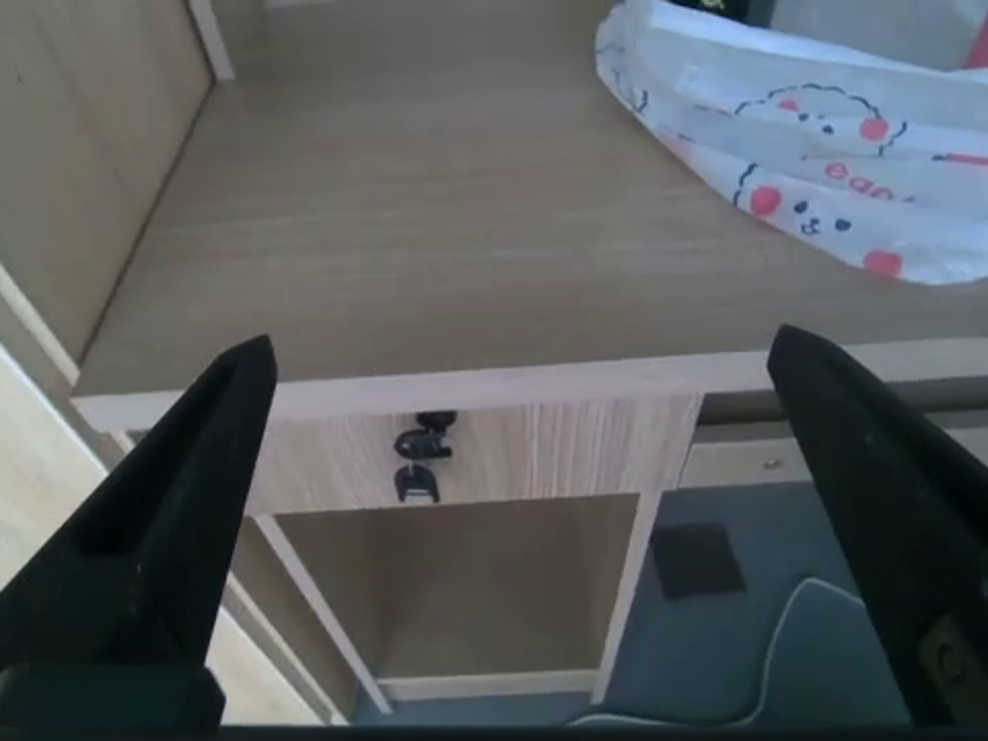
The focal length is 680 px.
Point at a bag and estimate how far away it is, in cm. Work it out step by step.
Location: (931, 171)
Endpoints: (842, 259), (865, 55)
Span in pixels = sqrt((865 - 842)^2 + (259 - 55)^2) = 205 px
Actual span: about 9.5 cm
Distance = focal length * actual span / span in pixels = 680 * 9.5 / 205 = 31.5 cm
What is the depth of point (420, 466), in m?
0.379
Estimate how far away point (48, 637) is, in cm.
7.1
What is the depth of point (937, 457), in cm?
9.3
